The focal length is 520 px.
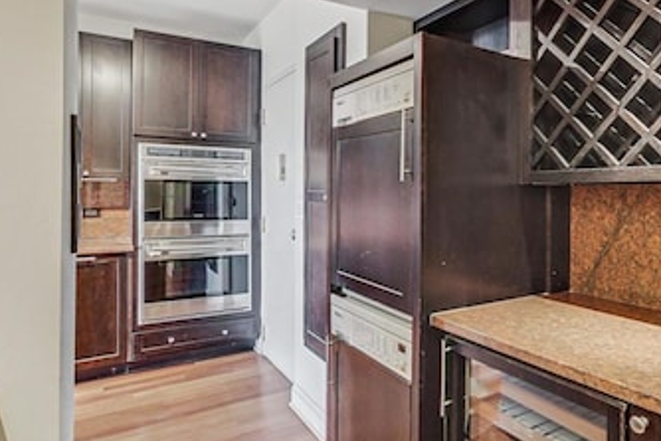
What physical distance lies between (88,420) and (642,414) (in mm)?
3316

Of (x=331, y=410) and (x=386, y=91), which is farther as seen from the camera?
(x=331, y=410)

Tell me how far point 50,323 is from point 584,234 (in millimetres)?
1769

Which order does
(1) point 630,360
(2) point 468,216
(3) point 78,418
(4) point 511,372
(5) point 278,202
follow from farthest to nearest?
(5) point 278,202
(3) point 78,418
(2) point 468,216
(4) point 511,372
(1) point 630,360

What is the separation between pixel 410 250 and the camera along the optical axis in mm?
1720

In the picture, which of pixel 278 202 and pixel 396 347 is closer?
pixel 396 347

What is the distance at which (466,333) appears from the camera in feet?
5.04

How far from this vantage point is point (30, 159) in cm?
134

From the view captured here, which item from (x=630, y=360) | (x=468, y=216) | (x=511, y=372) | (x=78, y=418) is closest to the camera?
(x=630, y=360)

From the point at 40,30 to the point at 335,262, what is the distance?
1.29 meters

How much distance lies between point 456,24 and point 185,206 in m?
2.73

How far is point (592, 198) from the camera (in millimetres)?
1923

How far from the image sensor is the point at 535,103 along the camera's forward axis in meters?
1.88

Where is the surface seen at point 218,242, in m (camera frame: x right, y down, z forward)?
(-0.86, 0.19, 4.55)

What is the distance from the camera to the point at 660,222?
168 cm

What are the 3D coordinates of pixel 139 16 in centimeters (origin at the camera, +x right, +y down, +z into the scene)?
(-145, -162, 465)

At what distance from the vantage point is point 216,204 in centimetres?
456

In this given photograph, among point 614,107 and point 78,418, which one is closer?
point 614,107

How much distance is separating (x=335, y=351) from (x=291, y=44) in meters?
2.35

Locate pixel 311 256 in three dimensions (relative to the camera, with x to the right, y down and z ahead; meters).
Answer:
(-0.08, 0.23, 3.34)

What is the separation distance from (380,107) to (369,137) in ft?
0.43

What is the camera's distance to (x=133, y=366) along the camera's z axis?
4.32 m

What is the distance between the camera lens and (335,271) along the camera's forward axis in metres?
2.28
